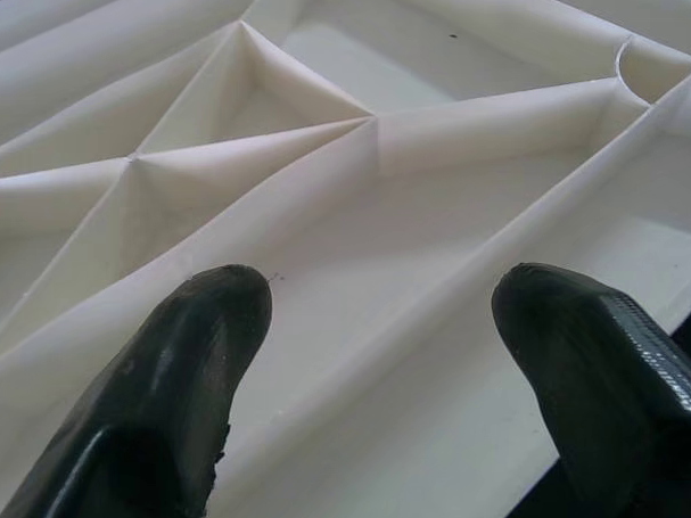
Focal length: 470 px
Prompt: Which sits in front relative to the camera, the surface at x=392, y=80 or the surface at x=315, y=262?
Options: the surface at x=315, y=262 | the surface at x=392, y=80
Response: the surface at x=315, y=262

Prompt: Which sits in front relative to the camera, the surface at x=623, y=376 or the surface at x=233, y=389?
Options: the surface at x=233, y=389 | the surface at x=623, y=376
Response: the surface at x=623, y=376

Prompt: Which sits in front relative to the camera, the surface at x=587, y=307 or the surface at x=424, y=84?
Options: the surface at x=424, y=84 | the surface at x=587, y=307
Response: the surface at x=587, y=307

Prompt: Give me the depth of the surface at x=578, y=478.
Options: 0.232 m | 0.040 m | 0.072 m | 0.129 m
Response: 0.072 m

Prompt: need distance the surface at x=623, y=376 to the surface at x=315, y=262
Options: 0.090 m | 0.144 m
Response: 0.144 m

